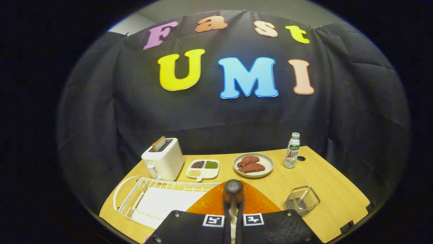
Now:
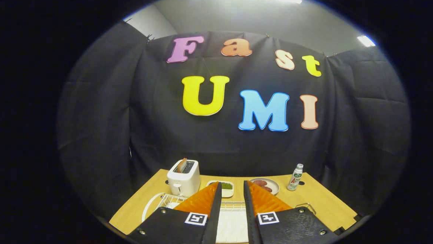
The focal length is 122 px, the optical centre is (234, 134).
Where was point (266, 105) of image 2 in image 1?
[248, 70]
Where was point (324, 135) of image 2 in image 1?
[323, 102]
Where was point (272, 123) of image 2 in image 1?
[258, 88]
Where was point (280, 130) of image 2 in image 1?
[269, 96]
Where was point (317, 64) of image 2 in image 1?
[303, 33]
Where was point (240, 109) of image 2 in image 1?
[220, 77]
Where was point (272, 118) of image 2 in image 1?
[257, 83]
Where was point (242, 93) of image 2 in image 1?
[220, 61]
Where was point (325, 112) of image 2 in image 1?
[320, 77]
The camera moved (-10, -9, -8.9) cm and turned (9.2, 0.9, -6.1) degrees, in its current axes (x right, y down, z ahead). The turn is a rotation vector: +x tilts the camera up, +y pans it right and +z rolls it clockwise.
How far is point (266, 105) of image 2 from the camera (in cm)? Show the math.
Same point in image 1: (248, 70)
Lens distortion: too large to triangulate
Depth by eye ≈ 79.6 cm
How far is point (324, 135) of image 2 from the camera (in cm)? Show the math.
Same point in image 1: (323, 102)
Lens distortion: too large to triangulate
Depth by eye ≈ 87.2 cm
